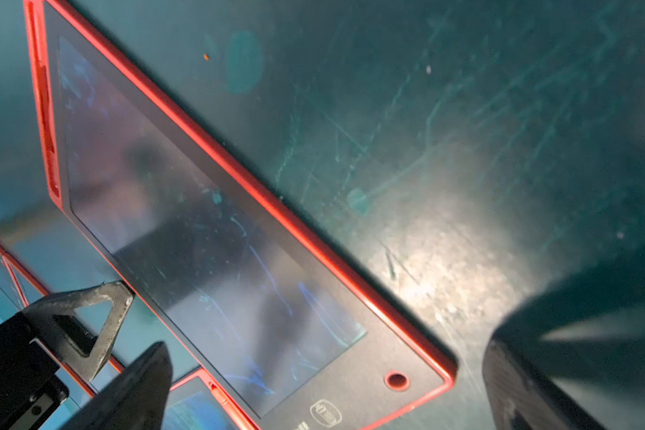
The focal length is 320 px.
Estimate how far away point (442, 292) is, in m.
0.096
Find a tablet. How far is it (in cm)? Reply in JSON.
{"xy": [311, 352], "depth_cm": 13.9}
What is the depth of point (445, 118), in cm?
7.7
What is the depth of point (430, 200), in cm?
8.6
